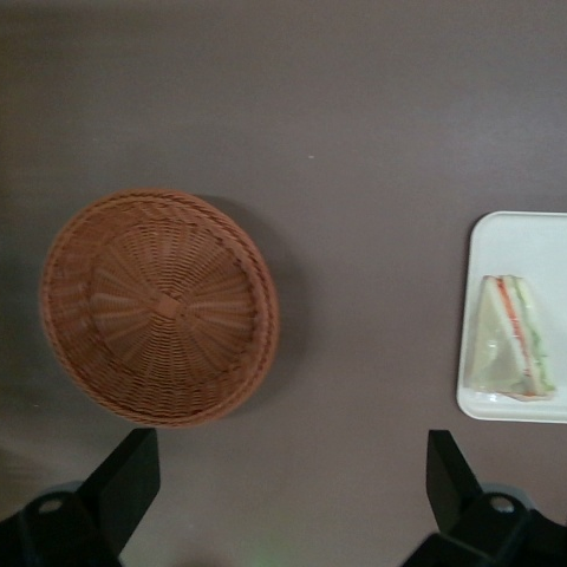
Report fingertip-to-sandwich at x=513, y=341 range. Measure in cm. Format: JSON
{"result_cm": 40.6}
